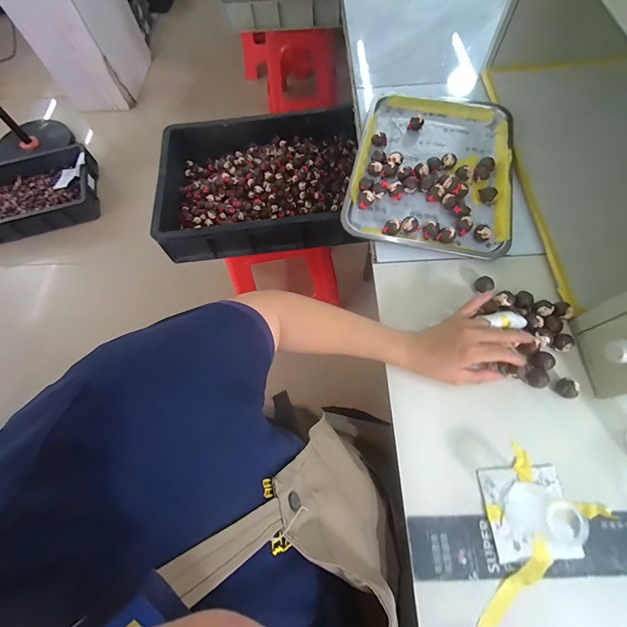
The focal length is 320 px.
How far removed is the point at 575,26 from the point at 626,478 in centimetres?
71.4

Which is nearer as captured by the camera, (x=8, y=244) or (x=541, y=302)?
(x=541, y=302)

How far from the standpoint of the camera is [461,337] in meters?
0.379

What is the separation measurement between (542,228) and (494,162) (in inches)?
5.68

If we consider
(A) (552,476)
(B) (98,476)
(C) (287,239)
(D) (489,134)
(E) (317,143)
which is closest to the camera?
(B) (98,476)

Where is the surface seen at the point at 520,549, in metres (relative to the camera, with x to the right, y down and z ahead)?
(0.226, 0.258, 0.349)

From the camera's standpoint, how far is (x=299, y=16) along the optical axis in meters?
1.317

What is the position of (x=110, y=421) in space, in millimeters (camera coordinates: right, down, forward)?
(-104, 56, 164)

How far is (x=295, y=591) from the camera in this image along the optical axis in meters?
0.220

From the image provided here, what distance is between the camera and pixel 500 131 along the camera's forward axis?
59.7 cm

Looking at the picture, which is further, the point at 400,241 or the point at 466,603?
the point at 400,241

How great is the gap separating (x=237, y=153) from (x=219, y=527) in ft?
3.215

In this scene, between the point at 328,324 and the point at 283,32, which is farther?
the point at 283,32

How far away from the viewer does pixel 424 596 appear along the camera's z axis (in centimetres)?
34.2

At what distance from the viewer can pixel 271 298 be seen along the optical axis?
39.7 centimetres

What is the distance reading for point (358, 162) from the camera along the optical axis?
560mm

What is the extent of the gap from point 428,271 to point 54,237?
73.08 inches

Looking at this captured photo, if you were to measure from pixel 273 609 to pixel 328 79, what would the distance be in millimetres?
1924

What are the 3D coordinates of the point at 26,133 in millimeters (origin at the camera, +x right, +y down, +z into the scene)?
(-1618, -1017, 1800)

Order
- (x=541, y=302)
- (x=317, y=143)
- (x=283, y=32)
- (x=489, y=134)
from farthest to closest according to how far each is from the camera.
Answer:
(x=283, y=32) → (x=317, y=143) → (x=489, y=134) → (x=541, y=302)

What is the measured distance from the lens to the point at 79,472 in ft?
0.482

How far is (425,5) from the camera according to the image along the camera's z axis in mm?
771

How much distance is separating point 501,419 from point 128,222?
1846 millimetres
